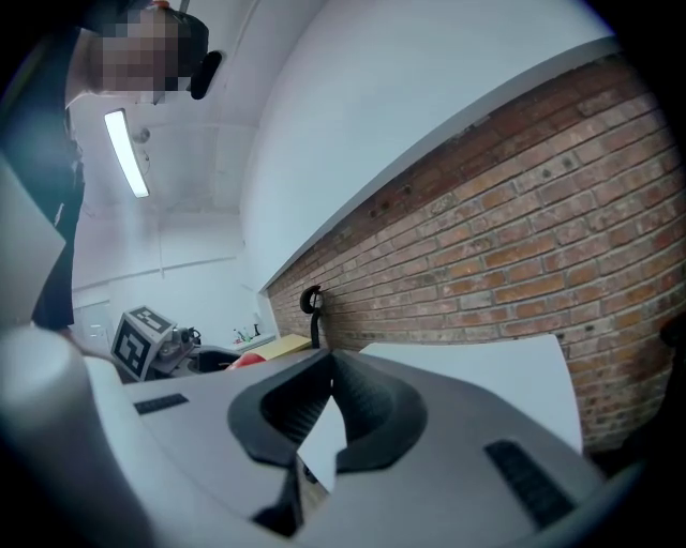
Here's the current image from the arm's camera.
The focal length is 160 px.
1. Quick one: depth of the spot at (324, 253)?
Approx. 101.7 centimetres
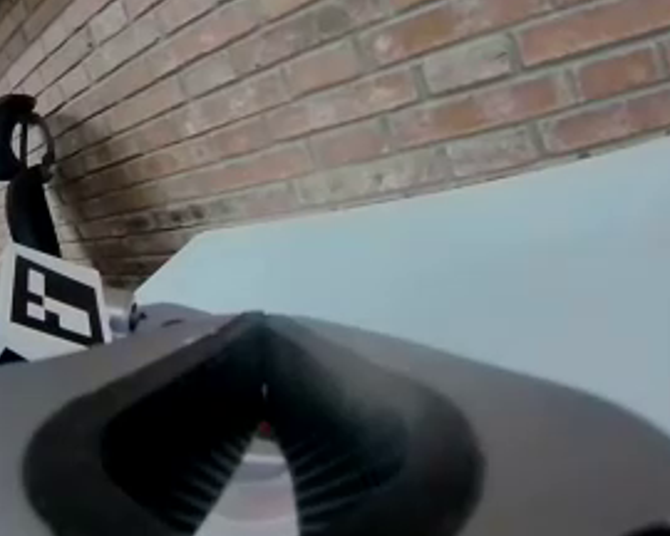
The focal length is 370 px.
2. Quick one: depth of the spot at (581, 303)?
Approx. 27.7 centimetres
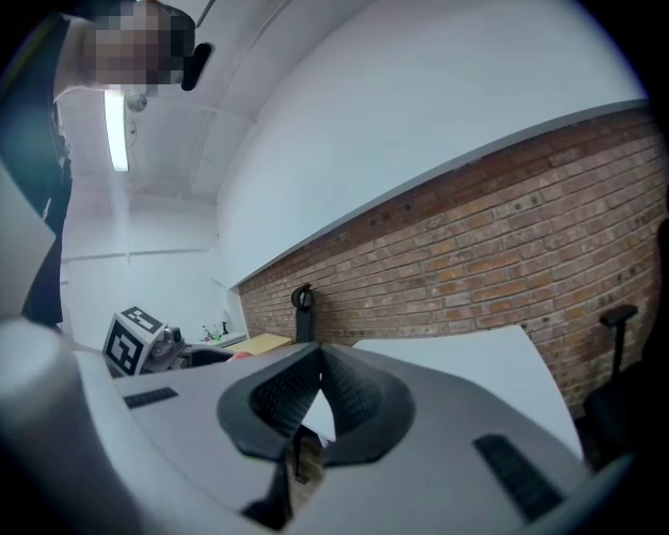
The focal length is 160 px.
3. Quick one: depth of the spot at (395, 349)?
Approx. 65.5 centimetres
